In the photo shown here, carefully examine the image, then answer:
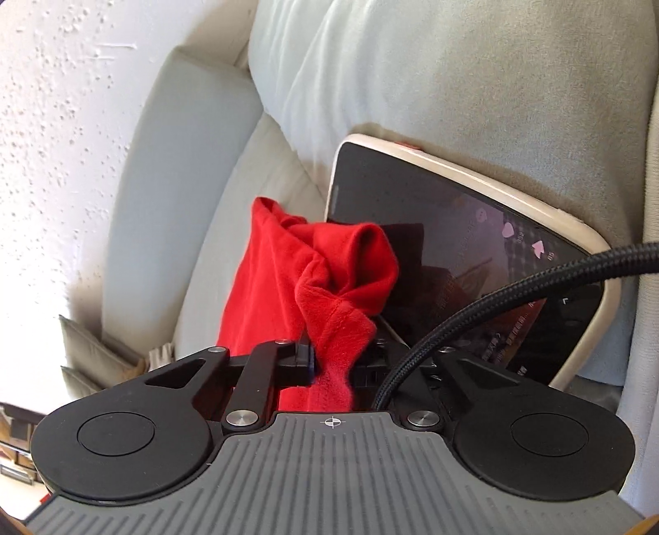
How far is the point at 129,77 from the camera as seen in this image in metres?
0.475

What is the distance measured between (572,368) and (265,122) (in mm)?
506

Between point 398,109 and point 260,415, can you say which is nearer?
point 260,415

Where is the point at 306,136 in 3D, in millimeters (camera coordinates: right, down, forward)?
(-26, -102, 232)

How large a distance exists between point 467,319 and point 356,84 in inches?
5.52

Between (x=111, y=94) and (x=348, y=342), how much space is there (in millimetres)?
770

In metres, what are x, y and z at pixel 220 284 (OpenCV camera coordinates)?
(-0.170, 0.031, 0.419)

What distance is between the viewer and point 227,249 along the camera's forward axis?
0.432 m

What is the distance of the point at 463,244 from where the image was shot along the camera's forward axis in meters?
0.104

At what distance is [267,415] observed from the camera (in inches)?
2.38

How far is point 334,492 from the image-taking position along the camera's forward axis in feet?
0.129

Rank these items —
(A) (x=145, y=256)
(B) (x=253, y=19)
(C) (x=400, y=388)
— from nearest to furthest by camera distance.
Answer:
(C) (x=400, y=388) < (B) (x=253, y=19) < (A) (x=145, y=256)

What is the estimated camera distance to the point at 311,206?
0.875 ft

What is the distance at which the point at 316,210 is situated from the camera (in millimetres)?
259

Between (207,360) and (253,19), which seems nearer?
(207,360)

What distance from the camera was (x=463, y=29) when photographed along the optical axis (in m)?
0.081

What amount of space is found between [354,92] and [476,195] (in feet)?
0.320

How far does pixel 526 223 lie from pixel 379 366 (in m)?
0.064

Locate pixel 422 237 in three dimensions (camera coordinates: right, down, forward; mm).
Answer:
(34, -10, 122)

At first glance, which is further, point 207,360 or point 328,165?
point 328,165

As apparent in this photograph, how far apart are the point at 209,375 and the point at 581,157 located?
0.119 m

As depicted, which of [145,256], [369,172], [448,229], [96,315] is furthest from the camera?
[96,315]

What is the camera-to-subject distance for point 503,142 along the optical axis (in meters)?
0.084
